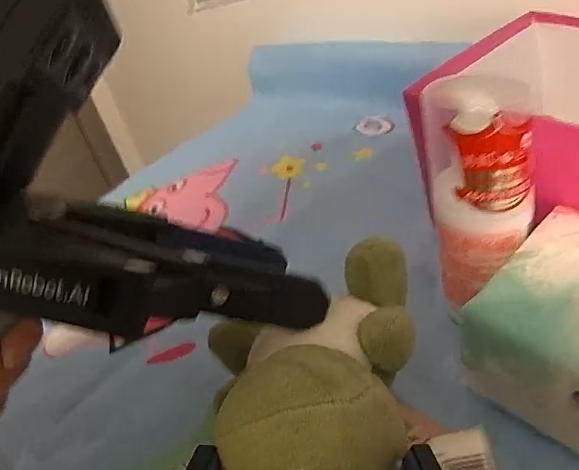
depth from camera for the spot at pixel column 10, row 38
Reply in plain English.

About 11.0 centimeters.

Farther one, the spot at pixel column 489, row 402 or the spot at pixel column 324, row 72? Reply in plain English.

The spot at pixel column 324, row 72, it's more distant.

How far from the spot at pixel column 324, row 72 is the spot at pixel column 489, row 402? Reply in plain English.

About 45.8 centimeters, straight-line.

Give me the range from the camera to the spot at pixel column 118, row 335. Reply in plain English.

10.8 centimeters.

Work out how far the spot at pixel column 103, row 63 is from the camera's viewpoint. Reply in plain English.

Its depth is about 18.4 centimeters.

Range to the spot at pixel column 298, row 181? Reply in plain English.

The spot at pixel column 298, row 181 sits about 38.0 centimeters away.

